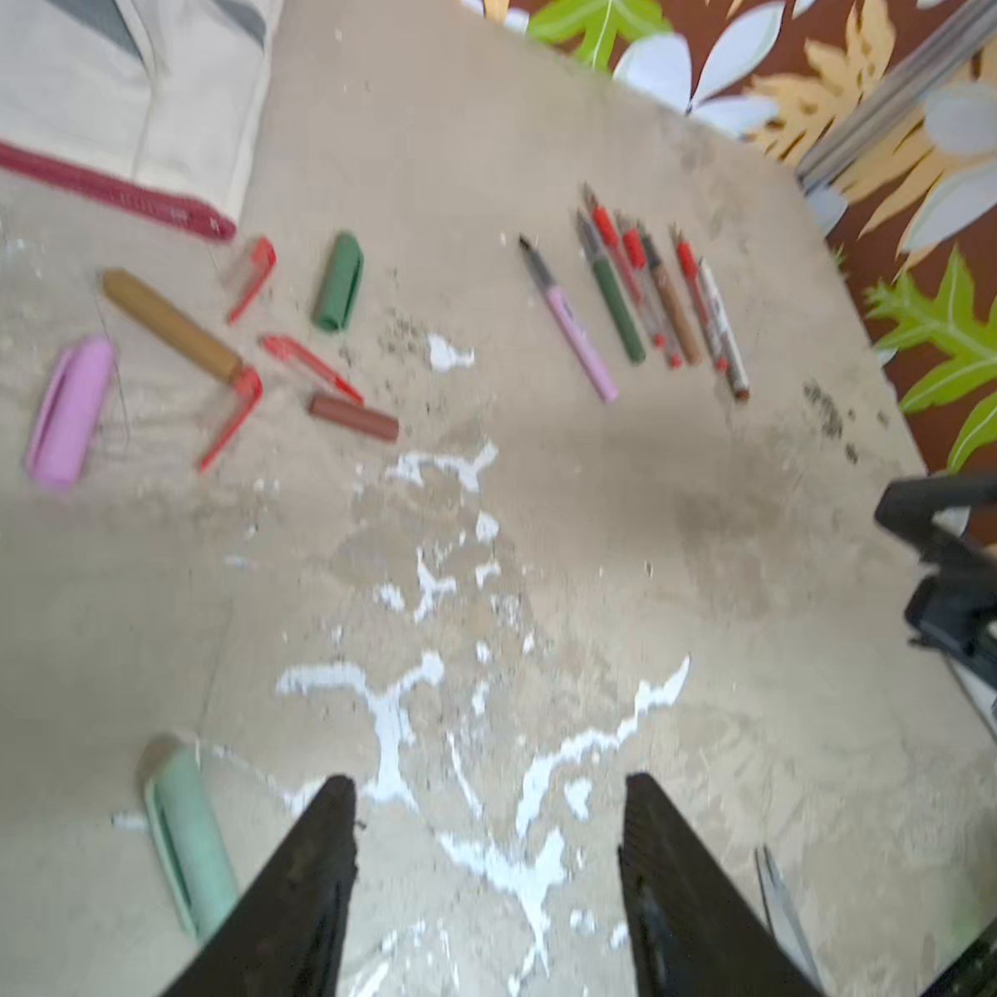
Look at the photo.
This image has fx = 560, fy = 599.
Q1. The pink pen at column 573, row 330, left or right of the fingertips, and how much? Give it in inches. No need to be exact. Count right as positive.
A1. 2

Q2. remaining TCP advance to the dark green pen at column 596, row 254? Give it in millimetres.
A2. 382

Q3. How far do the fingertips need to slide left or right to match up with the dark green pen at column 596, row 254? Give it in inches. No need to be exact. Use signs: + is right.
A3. 3

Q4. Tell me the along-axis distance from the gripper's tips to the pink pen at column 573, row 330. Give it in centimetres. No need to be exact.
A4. 31

